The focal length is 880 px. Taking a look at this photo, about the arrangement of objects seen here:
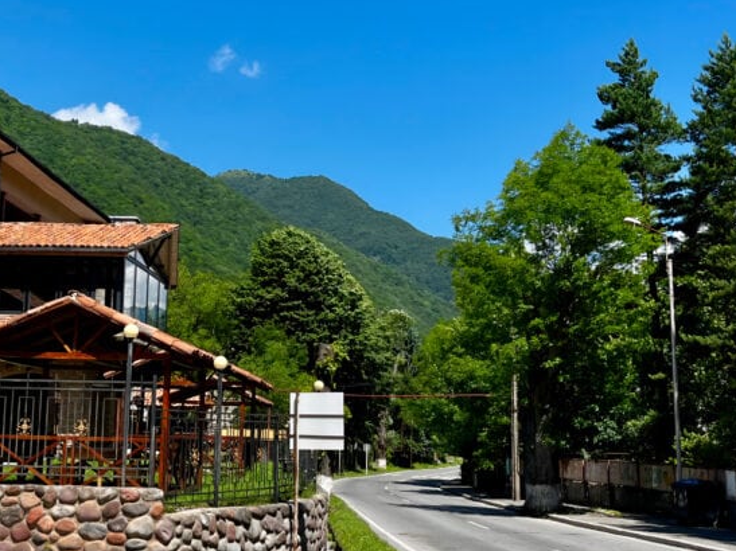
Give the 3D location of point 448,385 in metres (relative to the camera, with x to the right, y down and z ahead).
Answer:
(4.91, 6.82, 55.65)

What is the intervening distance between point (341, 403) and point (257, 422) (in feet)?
4.85

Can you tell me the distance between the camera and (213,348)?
50413 mm

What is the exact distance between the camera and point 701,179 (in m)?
41.8

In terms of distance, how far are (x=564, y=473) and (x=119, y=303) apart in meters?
25.5

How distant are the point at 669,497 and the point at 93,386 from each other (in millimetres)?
24990

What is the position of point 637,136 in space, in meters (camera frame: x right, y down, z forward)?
(13.58, -7.10, 46.56)

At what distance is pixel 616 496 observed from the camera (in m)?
35.7

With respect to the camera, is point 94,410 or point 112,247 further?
point 112,247

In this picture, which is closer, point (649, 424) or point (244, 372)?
point (244, 372)

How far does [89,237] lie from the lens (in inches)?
922

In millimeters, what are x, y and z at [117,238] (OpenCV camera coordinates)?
(-6810, -1007, 23408)

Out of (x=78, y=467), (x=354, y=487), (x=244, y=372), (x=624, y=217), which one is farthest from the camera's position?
(x=354, y=487)

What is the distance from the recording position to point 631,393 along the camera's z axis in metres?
37.8

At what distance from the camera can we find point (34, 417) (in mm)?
12558

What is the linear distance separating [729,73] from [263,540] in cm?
3783

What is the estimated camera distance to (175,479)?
52.4 ft

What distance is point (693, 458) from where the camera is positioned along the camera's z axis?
117ft

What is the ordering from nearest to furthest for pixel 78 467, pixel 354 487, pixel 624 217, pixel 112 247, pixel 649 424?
1. pixel 78 467
2. pixel 112 247
3. pixel 624 217
4. pixel 649 424
5. pixel 354 487

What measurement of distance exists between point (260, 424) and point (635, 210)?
23.3m

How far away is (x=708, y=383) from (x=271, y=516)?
28775 mm

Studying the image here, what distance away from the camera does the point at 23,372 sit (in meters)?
23.5
